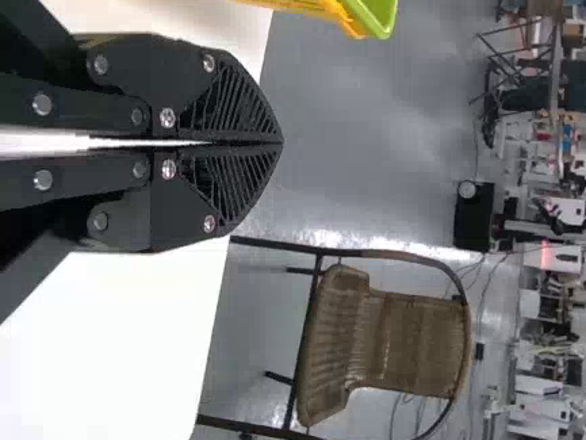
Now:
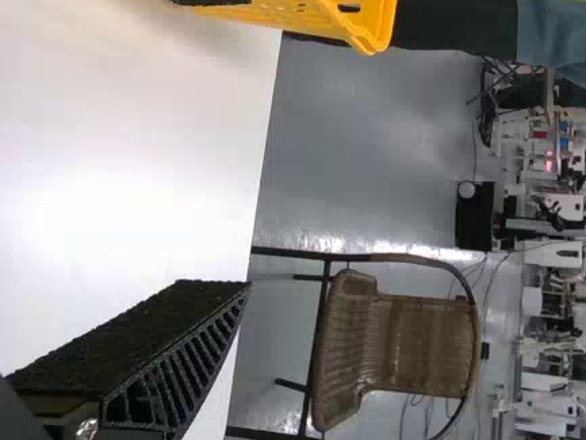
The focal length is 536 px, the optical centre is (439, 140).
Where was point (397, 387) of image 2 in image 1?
[385, 385]
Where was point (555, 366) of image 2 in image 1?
[550, 369]
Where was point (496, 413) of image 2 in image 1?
[488, 414]
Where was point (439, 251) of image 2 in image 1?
[436, 249]
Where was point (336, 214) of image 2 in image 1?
[332, 208]
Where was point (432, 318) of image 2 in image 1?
[422, 317]
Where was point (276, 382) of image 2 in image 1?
[265, 374]
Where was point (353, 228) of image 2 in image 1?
[350, 223]
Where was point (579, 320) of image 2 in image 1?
[576, 325]
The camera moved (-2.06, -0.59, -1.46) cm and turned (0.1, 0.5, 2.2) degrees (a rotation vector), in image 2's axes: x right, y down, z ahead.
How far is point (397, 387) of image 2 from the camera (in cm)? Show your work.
In image 1: (385, 385)
Lens distortion: small
With the camera's turn undone = (385, 385) rotated by (-0.1, -0.5, -2.2) degrees = (390, 388)
Shift in x = 390 - 397 = -7 px, too small to triangulate
Depth: about 174.9 cm
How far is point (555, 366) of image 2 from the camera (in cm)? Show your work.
In image 1: (550, 369)
Lens distortion: small
With the camera's turn undone = (550, 369) rotated by (-0.1, -0.5, -2.2) degrees = (554, 365)
Shift in x = 554 - 555 = -1 px, too small to triangulate
Depth: about 763.1 cm
